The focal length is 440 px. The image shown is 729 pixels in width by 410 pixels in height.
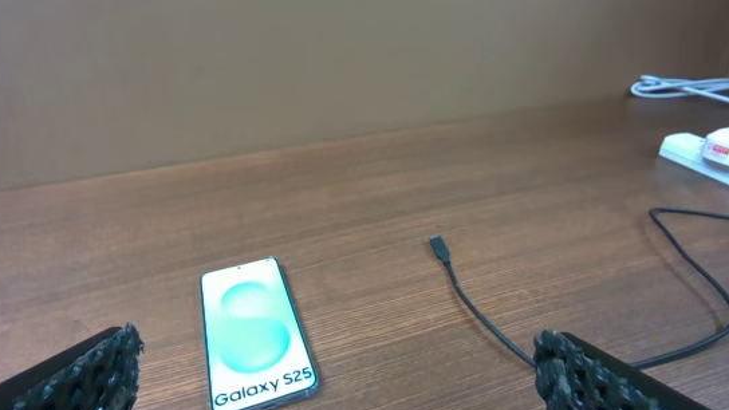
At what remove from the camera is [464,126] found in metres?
0.696

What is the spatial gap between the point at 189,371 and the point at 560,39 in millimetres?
720

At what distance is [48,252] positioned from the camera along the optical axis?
41.6 cm

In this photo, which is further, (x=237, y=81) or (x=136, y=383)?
(x=237, y=81)

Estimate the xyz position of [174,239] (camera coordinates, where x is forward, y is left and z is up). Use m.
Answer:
(0.435, 0.194, -0.035)

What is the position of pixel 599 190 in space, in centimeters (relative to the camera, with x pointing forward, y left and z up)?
(51.6, -27.4, 1.7)

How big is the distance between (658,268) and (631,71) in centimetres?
55.2

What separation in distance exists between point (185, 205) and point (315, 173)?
16.3cm

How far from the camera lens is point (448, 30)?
25.12 inches

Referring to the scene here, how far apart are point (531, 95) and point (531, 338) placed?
0.535 metres

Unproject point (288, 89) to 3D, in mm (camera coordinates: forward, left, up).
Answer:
(597, 106, 161)

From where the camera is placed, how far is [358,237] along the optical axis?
437mm

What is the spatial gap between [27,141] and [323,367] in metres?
0.481

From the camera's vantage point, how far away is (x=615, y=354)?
316 millimetres

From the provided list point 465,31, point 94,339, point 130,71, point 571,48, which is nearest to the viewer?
point 94,339

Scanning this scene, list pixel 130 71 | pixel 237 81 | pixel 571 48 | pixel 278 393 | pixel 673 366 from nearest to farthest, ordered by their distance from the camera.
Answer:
pixel 278 393
pixel 673 366
pixel 130 71
pixel 237 81
pixel 571 48

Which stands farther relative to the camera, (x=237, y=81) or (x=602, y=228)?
(x=237, y=81)

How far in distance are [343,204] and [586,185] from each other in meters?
0.292

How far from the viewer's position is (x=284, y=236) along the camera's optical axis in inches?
17.31

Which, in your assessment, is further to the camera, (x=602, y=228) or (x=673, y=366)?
(x=602, y=228)

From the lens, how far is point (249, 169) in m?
0.570

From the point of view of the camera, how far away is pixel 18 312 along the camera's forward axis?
34.6cm

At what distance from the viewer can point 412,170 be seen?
56.3 centimetres
